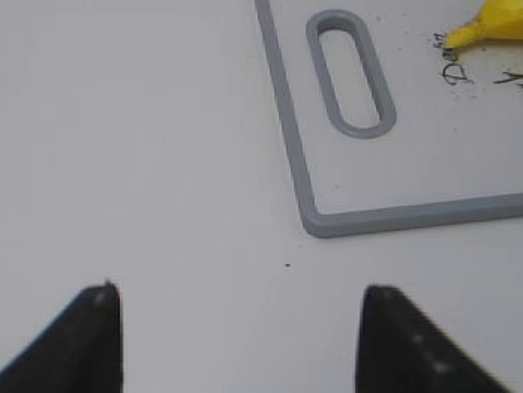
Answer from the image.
Is the gripper going to be short of the board at column 460, row 212 even after moving 620 millimeters in the direction it points?
Nope
Which way, and how far, should the hand shift sideways to be centered on the board at column 460, row 212?
Approximately 121 millimeters to the right.
how far ahead along the gripper direction is the slot handle at column 351, row 74
345 millimeters more.
Tell me whether the slot handle at column 351, row 74 is left or right of the end effector.
Looks like right.
